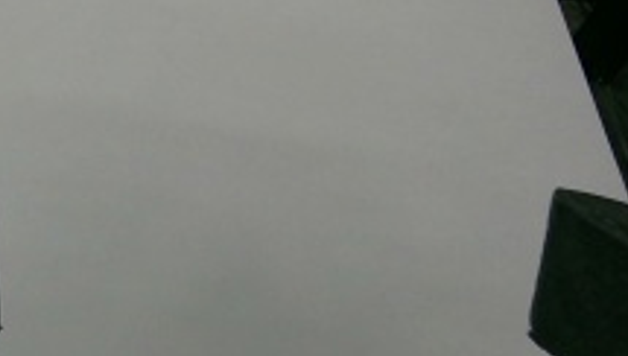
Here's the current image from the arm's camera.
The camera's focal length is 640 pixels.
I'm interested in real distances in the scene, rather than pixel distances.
line length pixel <424, 179> to pixel <314, 267>:
2 inches
Distance (pixel <340, 94>, pixel <188, 211>):
3 inches
pixel <188, 211> or pixel <340, 94> farther away:
Pixel <340, 94>
pixel <249, 229> to pixel <331, 252> dist:
1 inch
pixel <314, 267> distance to camera:
7 inches
distance from camera to pixel <249, 229>:
7 inches
excess range of pixel <424, 179> relative to pixel <331, 252>:
1 inch
pixel <232, 313> distance from viewpoint:
6 inches
